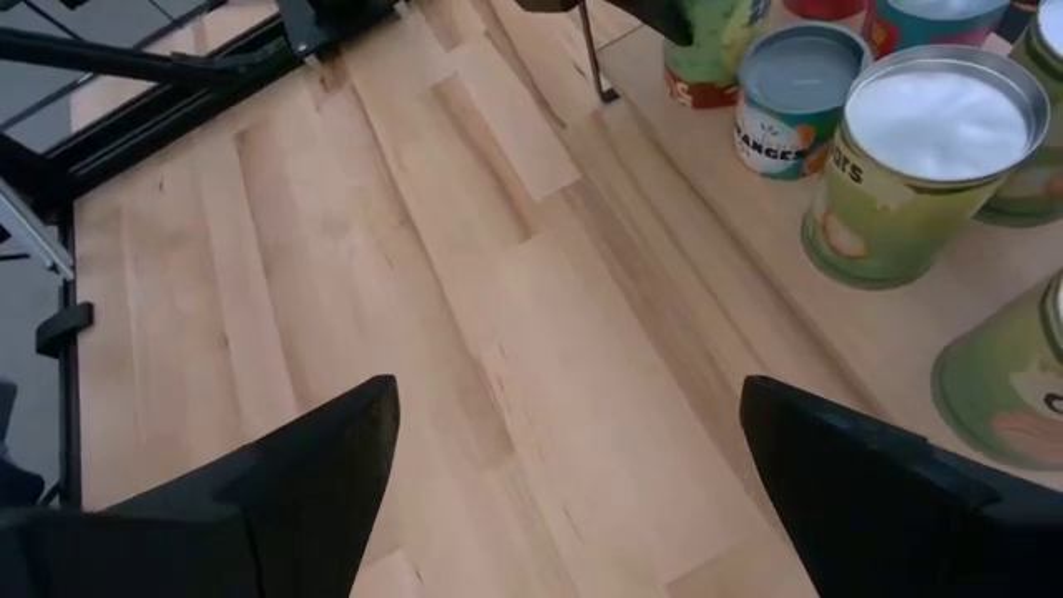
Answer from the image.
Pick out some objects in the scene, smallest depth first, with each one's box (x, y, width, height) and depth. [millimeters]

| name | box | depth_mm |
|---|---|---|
| green tin can | [802, 45, 246, 244] | 212 |
| green tin can | [932, 274, 131, 194] | 213 |
| teal tin can | [734, 22, 136, 157] | 291 |
| green tin can | [664, 0, 107, 108] | 333 |
| black metal frame | [0, 0, 397, 508] | 577 |

